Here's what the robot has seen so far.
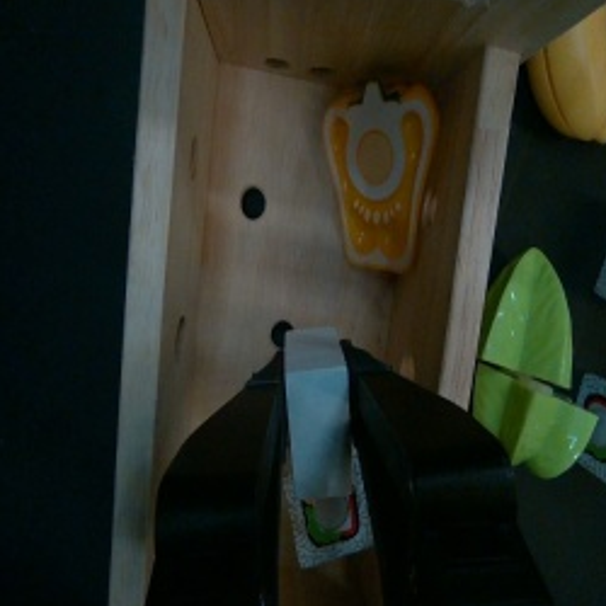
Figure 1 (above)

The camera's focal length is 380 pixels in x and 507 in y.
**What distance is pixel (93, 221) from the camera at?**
17.6 cm.

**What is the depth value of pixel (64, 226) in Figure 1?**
17.5 cm.

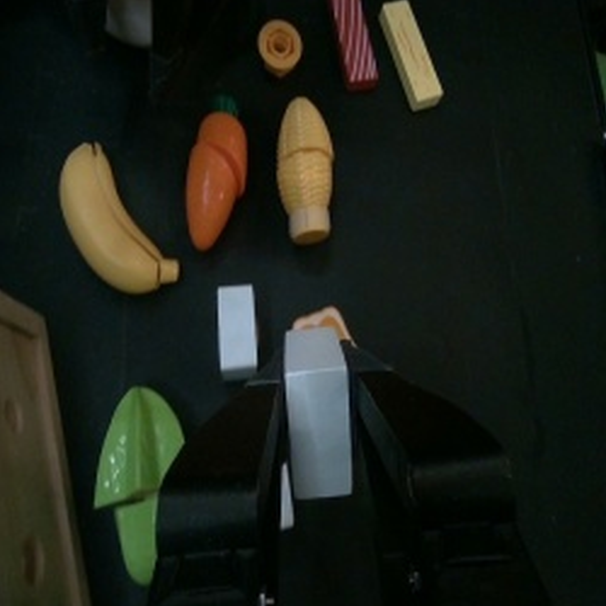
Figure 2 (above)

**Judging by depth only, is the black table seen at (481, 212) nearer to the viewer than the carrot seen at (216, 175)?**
No.

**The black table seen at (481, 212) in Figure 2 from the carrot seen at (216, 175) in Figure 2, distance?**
18.9 cm.

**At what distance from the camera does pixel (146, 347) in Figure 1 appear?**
10.5 cm.

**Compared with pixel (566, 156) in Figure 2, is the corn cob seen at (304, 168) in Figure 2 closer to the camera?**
Yes.

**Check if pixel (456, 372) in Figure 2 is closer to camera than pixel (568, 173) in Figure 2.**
Yes.

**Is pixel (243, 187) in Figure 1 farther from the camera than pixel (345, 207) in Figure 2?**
No.

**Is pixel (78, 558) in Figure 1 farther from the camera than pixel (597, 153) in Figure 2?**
No.

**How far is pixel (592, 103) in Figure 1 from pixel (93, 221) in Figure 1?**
22.8 cm.

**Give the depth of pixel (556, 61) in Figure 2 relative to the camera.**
31.4 cm.

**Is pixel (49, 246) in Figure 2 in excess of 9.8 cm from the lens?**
Yes.

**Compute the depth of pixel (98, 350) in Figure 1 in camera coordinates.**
18.3 cm.

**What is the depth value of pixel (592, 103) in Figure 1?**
16.5 cm.

